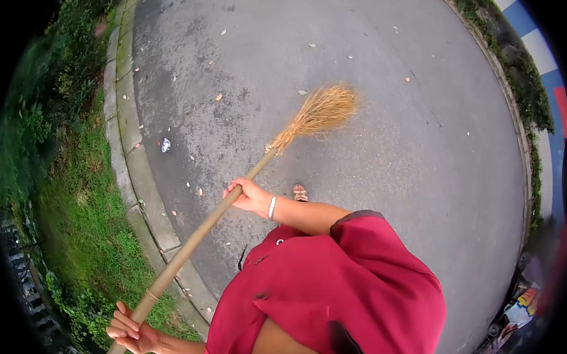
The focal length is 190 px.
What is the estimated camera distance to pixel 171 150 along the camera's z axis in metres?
1.318

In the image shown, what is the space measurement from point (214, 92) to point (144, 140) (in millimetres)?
735

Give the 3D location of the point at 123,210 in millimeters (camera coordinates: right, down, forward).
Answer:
(-1378, 277, 1204)

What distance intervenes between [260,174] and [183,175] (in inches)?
24.08

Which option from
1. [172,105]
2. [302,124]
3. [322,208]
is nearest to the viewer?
[322,208]

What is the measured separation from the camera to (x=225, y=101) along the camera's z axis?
132.2cm

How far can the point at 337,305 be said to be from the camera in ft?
0.516

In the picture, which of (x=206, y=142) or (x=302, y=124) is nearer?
(x=302, y=124)

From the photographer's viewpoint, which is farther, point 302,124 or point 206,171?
point 206,171

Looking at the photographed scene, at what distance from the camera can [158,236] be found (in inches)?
52.69

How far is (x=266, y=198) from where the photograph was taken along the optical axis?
0.450 metres

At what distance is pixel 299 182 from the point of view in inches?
52.72

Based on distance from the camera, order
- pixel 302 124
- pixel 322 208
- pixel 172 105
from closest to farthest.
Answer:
pixel 322 208 < pixel 302 124 < pixel 172 105

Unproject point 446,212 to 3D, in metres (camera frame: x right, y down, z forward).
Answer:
(1.460, 0.311, 1.232)

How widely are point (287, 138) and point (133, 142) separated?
1451 millimetres

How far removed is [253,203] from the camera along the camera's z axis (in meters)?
0.458

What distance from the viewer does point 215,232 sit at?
4.395 feet

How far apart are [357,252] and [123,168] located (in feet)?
5.951

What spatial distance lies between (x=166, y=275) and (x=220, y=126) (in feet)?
3.995

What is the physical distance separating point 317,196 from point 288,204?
93.4cm

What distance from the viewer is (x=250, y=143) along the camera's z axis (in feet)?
4.340

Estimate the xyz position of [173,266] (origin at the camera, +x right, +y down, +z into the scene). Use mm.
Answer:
(-200, 160, 277)
